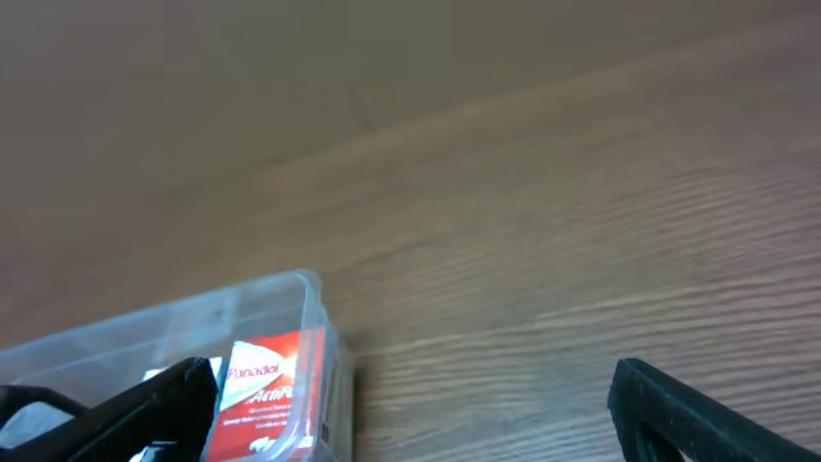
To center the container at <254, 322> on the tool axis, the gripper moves 12.2cm left and 13.3cm down.
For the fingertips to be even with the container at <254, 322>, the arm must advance 19.6cm.
